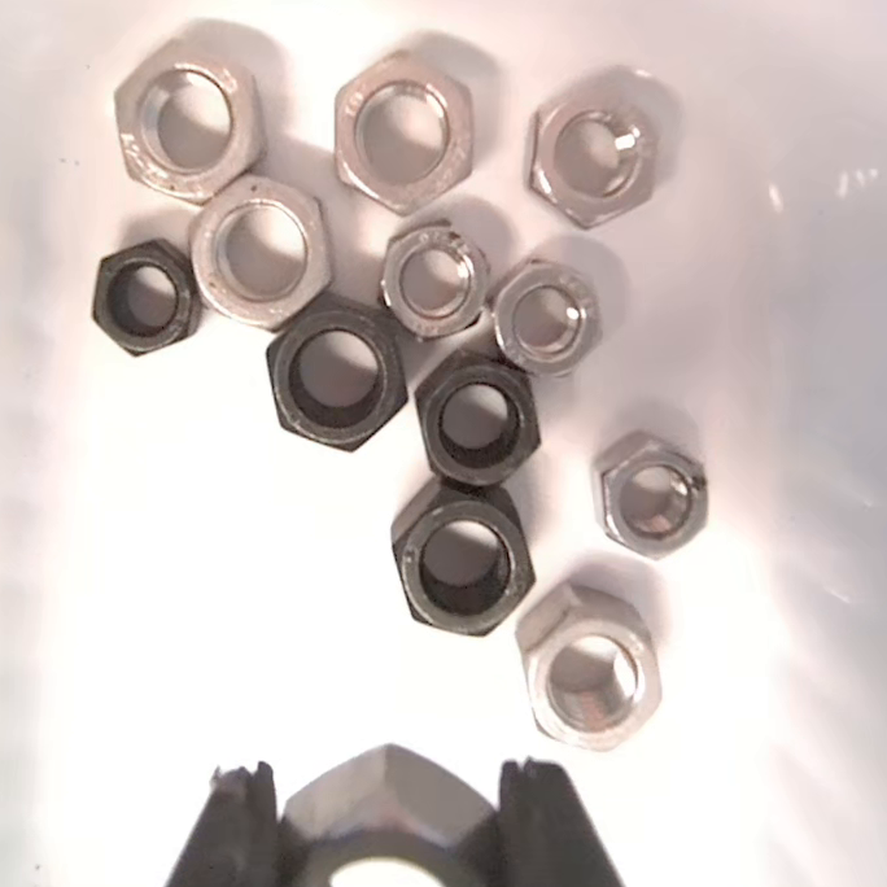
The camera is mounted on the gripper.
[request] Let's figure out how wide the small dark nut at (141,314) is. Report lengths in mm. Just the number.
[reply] 19
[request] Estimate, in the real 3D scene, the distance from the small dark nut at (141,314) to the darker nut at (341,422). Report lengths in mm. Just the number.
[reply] 40
